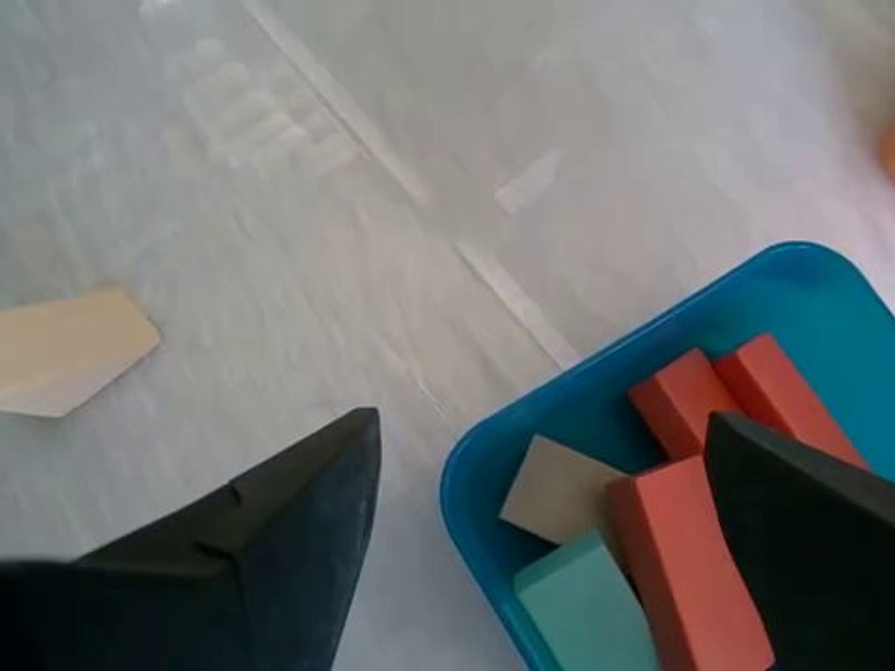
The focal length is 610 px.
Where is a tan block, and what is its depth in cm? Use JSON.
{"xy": [38, 351], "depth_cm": 18.9}
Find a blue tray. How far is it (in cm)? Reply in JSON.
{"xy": [867, 327], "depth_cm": 16.6}
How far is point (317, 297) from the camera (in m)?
0.22
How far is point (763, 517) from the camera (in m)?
0.09
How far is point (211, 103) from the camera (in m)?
0.24
